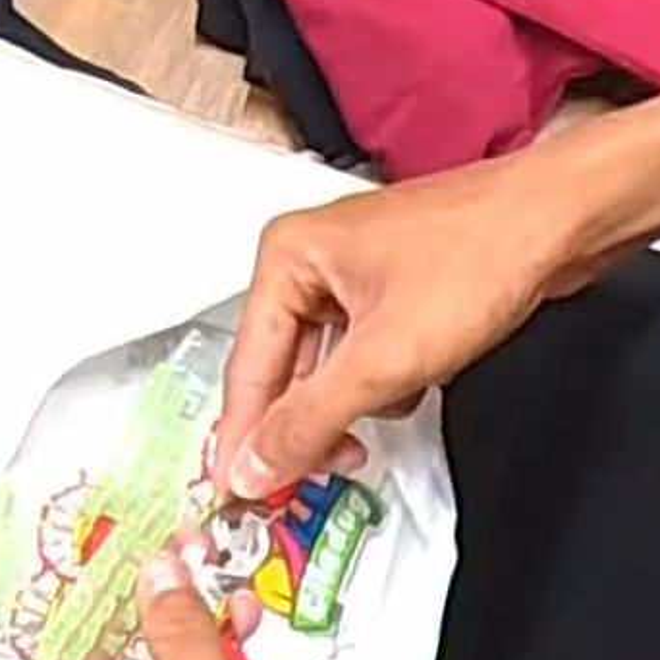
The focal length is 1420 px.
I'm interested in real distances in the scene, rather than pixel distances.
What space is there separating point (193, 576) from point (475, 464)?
295mm

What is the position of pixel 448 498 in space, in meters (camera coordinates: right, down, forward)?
(0.042, 0.059, 0.509)

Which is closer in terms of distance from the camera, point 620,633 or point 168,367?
point 168,367

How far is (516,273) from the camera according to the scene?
41.1 cm

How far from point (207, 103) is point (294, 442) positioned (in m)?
0.369

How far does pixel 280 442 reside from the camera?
17.05 inches

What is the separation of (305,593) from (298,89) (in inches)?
11.69

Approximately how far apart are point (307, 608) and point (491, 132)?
28.4cm

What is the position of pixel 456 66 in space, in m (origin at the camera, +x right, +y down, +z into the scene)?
(0.062, -0.128, 0.690)

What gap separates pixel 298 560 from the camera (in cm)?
51.5

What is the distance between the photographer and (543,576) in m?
0.712

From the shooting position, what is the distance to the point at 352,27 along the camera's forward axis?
0.688 m

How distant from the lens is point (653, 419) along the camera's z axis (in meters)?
0.722

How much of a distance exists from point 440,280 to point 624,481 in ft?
1.098

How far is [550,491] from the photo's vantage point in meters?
0.716

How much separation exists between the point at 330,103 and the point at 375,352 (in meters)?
0.327

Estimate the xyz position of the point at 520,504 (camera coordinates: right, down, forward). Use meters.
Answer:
(0.093, 0.085, 0.715)

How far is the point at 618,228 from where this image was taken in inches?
16.37

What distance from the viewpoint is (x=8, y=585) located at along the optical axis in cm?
50.0

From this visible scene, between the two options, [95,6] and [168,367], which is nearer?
[168,367]
